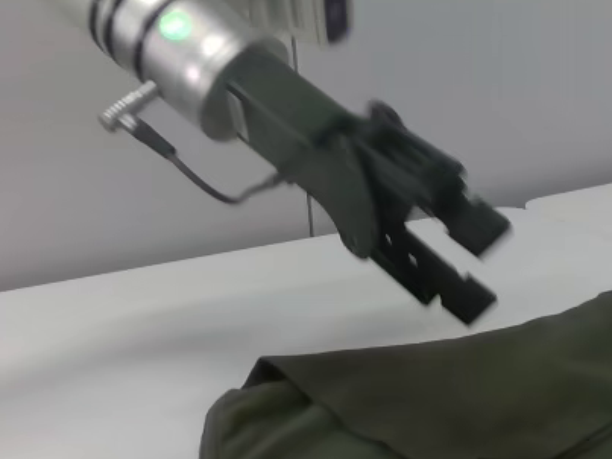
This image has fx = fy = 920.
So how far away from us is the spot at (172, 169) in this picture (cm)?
82.7 cm.
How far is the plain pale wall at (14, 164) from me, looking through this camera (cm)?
78.4 cm.
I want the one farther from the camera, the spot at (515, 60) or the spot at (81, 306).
The spot at (515, 60).
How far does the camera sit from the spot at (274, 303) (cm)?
67.9 cm.
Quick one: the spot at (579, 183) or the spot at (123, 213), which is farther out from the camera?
The spot at (579, 183).
